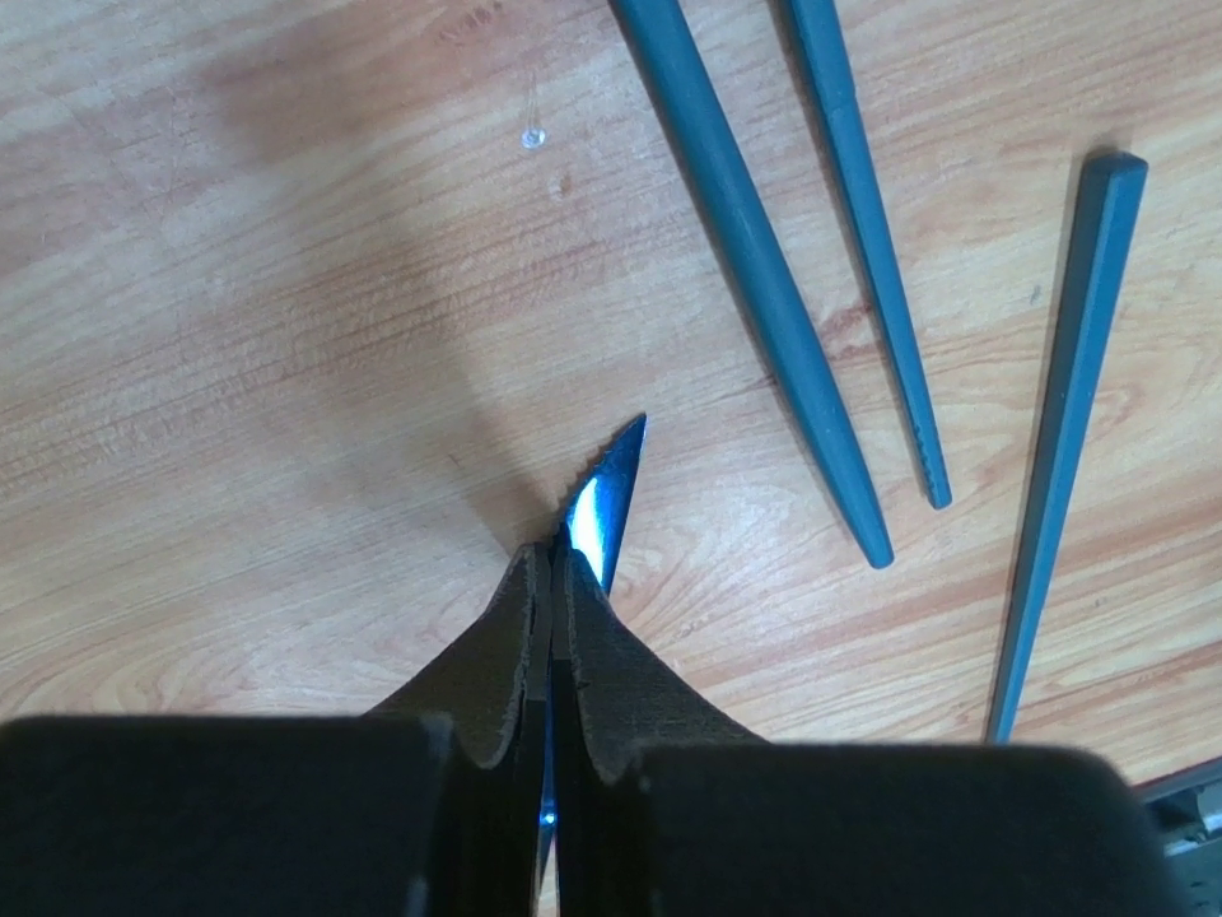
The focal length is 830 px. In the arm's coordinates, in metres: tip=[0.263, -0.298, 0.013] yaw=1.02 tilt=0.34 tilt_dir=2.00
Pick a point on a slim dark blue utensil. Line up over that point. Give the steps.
Slim dark blue utensil: pixel (1113, 170)
Where the gripper would land: (547, 553)
Error right in the image: about 0.086 m
Error up in the image: about 0.068 m
Image right, in the arm's axes = (cos(yaw), sin(yaw)) = (cos(1.02), sin(1.02)) = (0.523, 0.852)
Image up, in the arm's axes = (-sin(yaw), cos(yaw)) = (-0.852, 0.523)
Move = error right * image right + error up * image up = 0.086 * (0.523, 0.852) + 0.068 * (-0.852, 0.523) = (-0.013, 0.109) m
Target = tip + move = (0.263, -0.298) + (-0.013, 0.109) = (0.250, -0.189) m
Distance to move = sqrt((-0.013)^2 + 0.109^2) = 0.110 m
Lined up already (within 0.02 m)? 0.110 >= 0.02, so no
